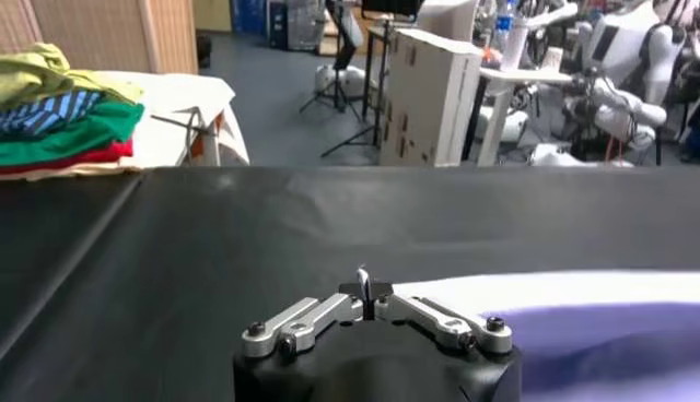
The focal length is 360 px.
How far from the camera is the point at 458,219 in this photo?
48.1cm

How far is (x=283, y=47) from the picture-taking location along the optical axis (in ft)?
19.200

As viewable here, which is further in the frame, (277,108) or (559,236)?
(277,108)

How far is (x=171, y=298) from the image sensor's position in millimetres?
333

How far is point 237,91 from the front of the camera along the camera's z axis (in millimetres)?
3650

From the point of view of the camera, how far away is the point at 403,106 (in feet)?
5.538

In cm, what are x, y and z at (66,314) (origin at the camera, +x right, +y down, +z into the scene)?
(-24.8, 9.8, 31.0)

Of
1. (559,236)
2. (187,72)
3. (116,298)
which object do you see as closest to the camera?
(116,298)

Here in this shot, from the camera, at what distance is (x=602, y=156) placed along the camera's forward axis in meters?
2.041

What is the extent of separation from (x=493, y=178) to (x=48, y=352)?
1.916ft

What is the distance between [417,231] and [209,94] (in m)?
0.689

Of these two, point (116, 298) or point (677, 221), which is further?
point (677, 221)

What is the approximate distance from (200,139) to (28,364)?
87.4 cm

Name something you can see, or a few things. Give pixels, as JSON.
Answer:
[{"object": "shirt", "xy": [591, 321]}]

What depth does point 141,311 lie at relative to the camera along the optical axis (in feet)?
1.044

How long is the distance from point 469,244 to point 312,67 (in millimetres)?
4756

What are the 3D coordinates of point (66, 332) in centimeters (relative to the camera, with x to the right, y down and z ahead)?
(-23.6, 10.8, 29.5)

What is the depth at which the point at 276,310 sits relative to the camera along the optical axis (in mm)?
330
